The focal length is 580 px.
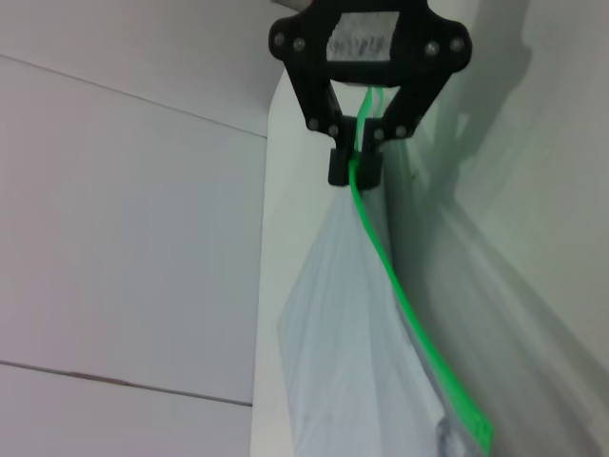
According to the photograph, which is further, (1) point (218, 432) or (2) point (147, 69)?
(2) point (147, 69)

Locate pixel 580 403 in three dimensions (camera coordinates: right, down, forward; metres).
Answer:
(0.089, 0.054, 0.184)

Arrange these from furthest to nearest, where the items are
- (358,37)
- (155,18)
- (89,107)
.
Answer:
1. (155,18)
2. (89,107)
3. (358,37)

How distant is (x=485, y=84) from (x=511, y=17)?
0.033m

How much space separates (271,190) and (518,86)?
47.1 centimetres

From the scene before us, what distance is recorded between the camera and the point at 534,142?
0.791 ft

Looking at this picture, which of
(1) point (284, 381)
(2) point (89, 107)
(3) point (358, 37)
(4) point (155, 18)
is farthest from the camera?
(4) point (155, 18)

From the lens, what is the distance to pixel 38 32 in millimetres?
791

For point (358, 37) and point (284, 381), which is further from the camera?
point (284, 381)

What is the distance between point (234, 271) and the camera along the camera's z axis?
0.642 m

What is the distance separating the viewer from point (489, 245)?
9.92 inches

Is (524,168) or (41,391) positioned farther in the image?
(41,391)

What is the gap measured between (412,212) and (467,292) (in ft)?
0.268

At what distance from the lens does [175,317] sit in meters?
0.578

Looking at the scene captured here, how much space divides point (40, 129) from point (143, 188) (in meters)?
0.137

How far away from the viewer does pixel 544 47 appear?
0.251 m

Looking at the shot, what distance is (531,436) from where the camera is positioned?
20.0 centimetres

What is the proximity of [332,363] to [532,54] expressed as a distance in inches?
8.49

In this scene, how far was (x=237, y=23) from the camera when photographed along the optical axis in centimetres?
99.1

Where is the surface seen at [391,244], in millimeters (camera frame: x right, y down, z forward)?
(56, 8, 347)

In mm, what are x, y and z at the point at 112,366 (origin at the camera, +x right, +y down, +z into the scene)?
(-166, 121, 523)

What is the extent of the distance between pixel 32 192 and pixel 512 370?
54.4 centimetres

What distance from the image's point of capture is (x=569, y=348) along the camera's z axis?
0.639 ft
